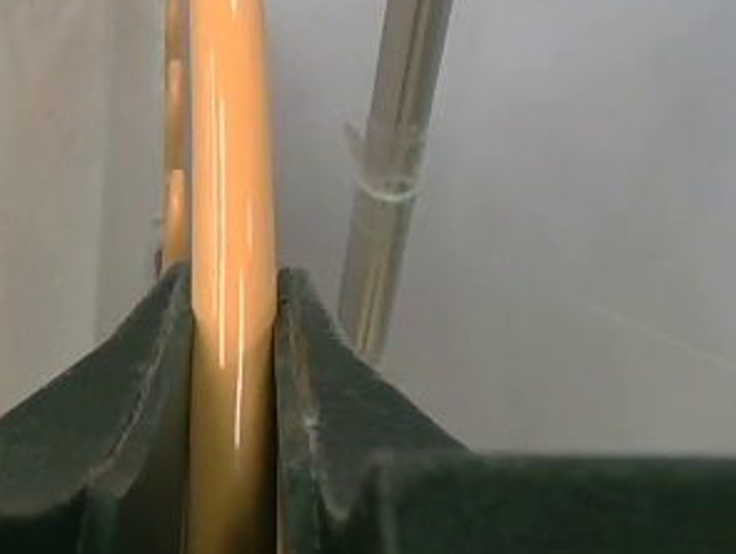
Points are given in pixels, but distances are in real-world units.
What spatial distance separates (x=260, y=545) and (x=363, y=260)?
0.849ft

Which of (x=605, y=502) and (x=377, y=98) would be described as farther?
(x=377, y=98)

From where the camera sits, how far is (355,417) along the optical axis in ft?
0.296

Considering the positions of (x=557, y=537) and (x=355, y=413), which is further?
(x=355, y=413)

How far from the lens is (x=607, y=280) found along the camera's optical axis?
0.495m

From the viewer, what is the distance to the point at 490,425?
0.578 metres

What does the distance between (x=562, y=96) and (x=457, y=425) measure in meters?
0.220

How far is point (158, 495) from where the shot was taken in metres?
0.091

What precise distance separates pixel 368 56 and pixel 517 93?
0.256 ft

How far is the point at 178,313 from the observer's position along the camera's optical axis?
0.397 feet

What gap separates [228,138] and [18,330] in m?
0.138

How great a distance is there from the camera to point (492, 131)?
1.572 feet

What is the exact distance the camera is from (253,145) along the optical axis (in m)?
0.128

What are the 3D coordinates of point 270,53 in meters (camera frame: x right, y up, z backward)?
(-0.052, 0.119, -0.508)

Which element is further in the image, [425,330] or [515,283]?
[425,330]

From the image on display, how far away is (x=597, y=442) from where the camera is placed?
0.550 meters

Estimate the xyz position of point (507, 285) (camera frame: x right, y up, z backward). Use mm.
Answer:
(72, -4, -522)

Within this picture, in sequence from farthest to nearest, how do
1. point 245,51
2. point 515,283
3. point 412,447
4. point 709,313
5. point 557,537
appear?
point 515,283 > point 709,313 > point 245,51 > point 412,447 > point 557,537

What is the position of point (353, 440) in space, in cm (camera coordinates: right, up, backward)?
(-0.1, -1.4, -8.5)

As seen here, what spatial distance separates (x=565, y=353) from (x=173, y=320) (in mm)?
431

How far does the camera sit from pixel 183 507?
11.4 centimetres

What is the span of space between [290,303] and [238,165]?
0.019 m

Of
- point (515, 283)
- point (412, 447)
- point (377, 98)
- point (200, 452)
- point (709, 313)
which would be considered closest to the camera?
point (412, 447)
